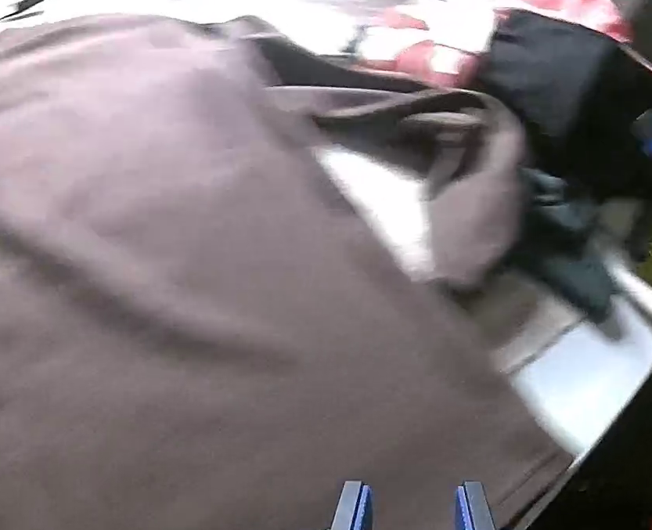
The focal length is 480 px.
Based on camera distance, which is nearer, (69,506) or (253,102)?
(69,506)

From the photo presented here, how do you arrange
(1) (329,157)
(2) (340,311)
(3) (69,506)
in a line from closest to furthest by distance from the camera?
1. (3) (69,506)
2. (2) (340,311)
3. (1) (329,157)

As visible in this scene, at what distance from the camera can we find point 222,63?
1.181 ft

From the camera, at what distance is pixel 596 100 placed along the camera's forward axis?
30.8 cm

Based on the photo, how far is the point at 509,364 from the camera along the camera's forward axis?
0.25 m

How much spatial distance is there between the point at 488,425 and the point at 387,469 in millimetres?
59

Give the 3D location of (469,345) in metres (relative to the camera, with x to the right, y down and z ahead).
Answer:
(0.076, 0.042, 0.245)

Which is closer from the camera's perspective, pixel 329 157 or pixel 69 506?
pixel 69 506

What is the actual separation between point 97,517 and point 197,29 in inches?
16.37

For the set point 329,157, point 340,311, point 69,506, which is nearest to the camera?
point 69,506

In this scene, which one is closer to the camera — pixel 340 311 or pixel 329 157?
pixel 340 311

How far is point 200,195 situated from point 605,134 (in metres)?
0.29

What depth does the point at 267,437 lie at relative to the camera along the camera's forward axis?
0.20 m

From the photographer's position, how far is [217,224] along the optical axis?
10.52 inches

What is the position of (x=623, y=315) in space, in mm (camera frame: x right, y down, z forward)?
(215, 29, 303)

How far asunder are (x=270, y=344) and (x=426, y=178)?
180 millimetres

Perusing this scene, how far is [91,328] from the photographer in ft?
0.73

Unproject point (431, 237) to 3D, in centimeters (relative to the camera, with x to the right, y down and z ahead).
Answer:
(6.5, -1.8, 29.5)

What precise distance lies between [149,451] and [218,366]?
5.1 centimetres

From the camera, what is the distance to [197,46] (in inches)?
15.37

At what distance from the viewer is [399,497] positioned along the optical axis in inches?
7.52

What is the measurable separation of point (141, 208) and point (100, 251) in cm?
3.5

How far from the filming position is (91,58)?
1.273 feet
